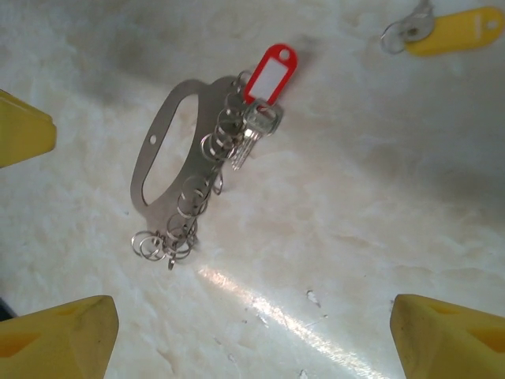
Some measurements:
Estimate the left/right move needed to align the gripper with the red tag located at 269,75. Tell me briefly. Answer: Looks like 0.011 metres right.
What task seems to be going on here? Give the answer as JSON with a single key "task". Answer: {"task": "sorting tagged keys onto a metal key holder"}
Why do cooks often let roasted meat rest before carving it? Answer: Resting helps the meat hold on to its juices, so less runs out when it is cut.
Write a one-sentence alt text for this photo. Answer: A metal holder with many small rings and tagged keys lies on a pale, marbled surface, with yellow gripper parts at the edges of the view.
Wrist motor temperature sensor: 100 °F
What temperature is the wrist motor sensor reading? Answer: The wrist motor sensor is reading 100 °F.
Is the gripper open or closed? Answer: It's open.
